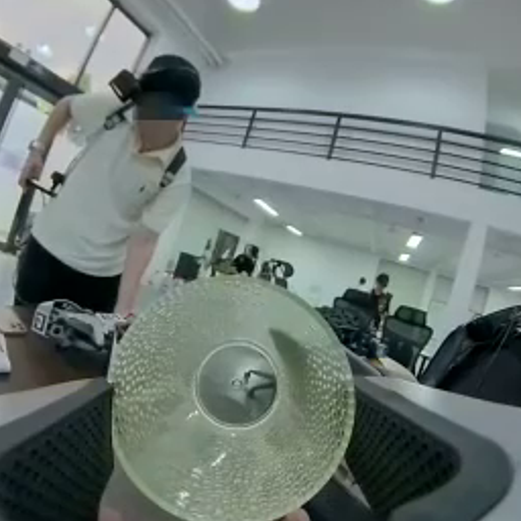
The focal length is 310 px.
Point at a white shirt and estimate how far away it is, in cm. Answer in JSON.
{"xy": [114, 194], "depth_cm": 92.9}
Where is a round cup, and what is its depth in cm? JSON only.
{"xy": [230, 401], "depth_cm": 8.4}
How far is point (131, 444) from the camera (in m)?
0.08
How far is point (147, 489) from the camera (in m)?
0.07
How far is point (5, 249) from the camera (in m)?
3.76
